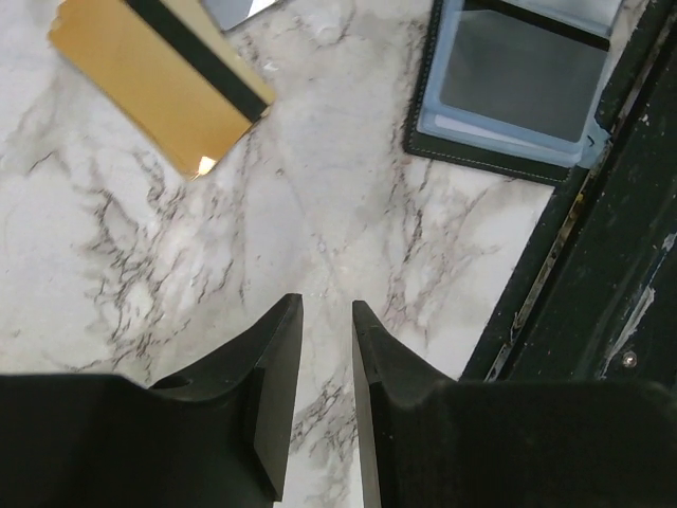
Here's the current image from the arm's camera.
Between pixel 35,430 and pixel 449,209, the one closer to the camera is pixel 35,430.
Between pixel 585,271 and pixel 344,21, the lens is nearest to pixel 344,21.
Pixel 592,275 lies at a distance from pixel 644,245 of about 4.0 centimetres.
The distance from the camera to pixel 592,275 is 26.3 centimetres.
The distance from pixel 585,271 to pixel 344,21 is 20.7 centimetres.
